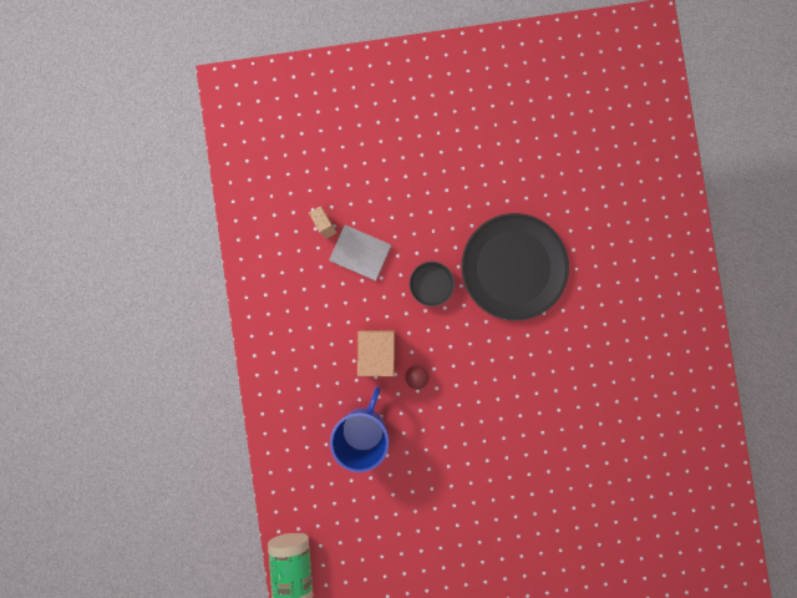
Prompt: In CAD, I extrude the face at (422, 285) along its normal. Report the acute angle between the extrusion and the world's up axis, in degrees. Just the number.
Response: 0

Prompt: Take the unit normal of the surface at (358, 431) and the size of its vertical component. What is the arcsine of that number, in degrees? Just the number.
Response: 90

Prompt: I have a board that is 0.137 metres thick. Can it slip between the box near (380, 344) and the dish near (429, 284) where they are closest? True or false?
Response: False.

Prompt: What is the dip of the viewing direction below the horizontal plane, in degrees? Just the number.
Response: 88

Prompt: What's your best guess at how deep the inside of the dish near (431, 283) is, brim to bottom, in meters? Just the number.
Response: 0.021

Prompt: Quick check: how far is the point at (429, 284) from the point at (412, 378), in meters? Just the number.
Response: 0.169

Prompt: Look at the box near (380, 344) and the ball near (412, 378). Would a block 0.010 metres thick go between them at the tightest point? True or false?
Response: True.

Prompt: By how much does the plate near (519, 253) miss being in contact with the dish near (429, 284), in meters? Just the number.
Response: 0.017

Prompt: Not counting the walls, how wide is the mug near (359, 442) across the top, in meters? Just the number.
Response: 0.086

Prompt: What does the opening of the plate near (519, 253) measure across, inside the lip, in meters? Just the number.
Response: 0.184

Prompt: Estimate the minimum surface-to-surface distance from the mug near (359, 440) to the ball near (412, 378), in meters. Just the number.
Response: 0.049

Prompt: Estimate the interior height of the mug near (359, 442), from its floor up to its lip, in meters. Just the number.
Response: 0.105

